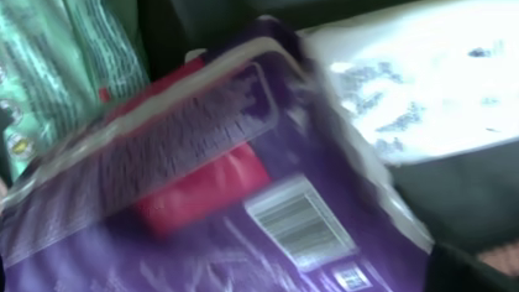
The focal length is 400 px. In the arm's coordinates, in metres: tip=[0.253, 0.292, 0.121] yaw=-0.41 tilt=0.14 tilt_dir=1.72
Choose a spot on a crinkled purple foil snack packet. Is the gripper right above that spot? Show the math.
Crinkled purple foil snack packet: pixel (200, 229)
Going straight down, the gripper lands at: (208, 228)
Gap right in the picture ≈ -0.002 m
Gap up in the picture ≈ -0.001 m
Picture right, in the arm's axes = (cos(yaw), sin(yaw)) = (cos(-0.41), sin(-0.41)) = (0.917, -0.399)
Picture up, in the arm's axes = (-sin(yaw), cos(yaw)) = (0.399, 0.917)
Move = gap right × picture right + gap up × picture up = -0.002 × (0.917, -0.399) + (-0.001) × (0.399, 0.917) = (-0.002, 0.000) m
Target = tip + move = (0.253, 0.292) + (-0.002, 0.000) = (0.251, 0.292) m
Length of the move = √((-0.002)² + 0.000²) = 0.002 m
Lined up (within 0.02 m)? 0.002 < 0.02, so yes
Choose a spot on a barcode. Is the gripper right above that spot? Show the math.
Barcode: pixel (288, 210)
Going straight down, the gripper lands at: (208, 228)
Gap right in the picture ≈ 0.021 m
Gap up in the picture ≈ 0.007 m
Picture right, in the arm's axes = (cos(yaw), sin(yaw)) = (cos(-0.41), sin(-0.41)) = (0.917, -0.399)
Picture up, in the arm's axes = (-sin(yaw), cos(yaw)) = (0.399, 0.917)
Move = gap right × picture right + gap up × picture up = 0.021 × (0.917, -0.399) + 0.007 × (0.399, 0.917) = (0.022, -0.002) m
Target = tip + move = (0.253, 0.292) + (0.022, -0.002) = (0.275, 0.290) m
Length of the move = √(0.022² + (-0.002)²) = 0.022 m
Lined up (within 0.02 m)? 0.022 ≥ 0.02, so no
